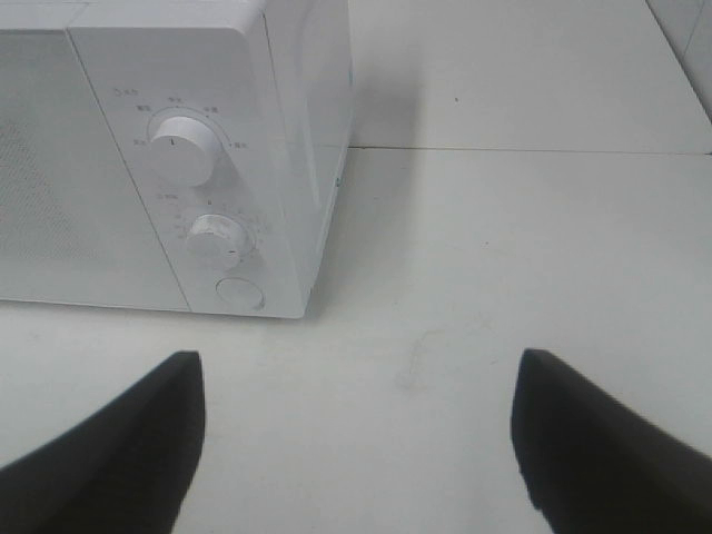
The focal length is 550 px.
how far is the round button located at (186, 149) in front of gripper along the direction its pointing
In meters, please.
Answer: 0.207 m
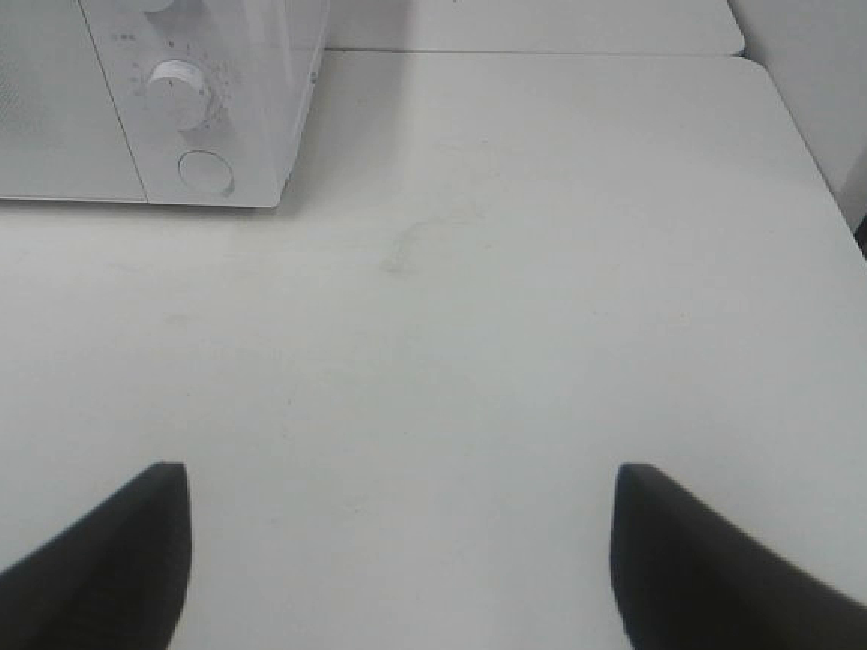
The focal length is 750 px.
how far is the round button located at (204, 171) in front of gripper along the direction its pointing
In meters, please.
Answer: 0.412 m
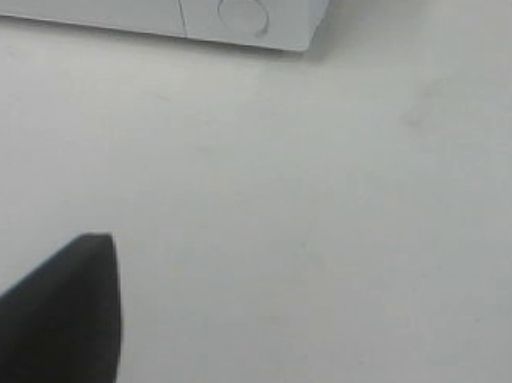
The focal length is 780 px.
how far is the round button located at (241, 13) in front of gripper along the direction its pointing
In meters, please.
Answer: 0.433 m
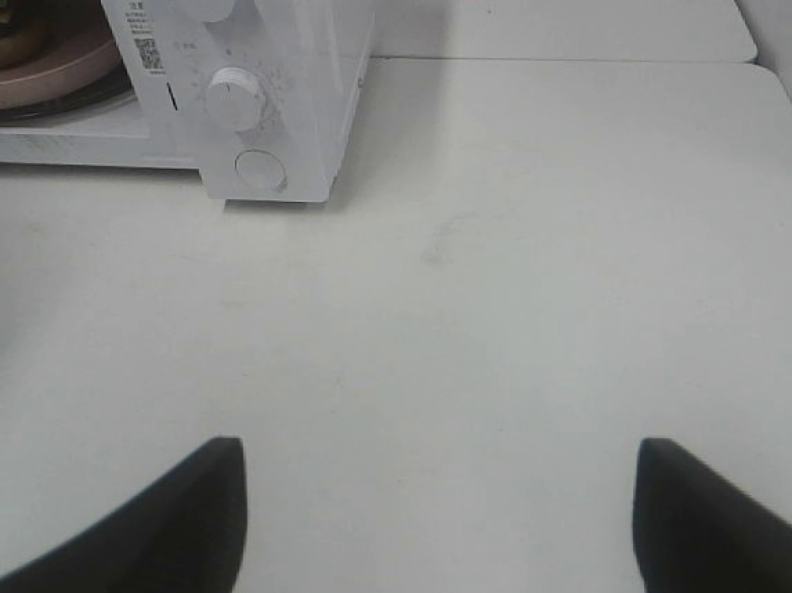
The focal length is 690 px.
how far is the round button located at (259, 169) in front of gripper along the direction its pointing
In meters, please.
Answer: 0.412 m
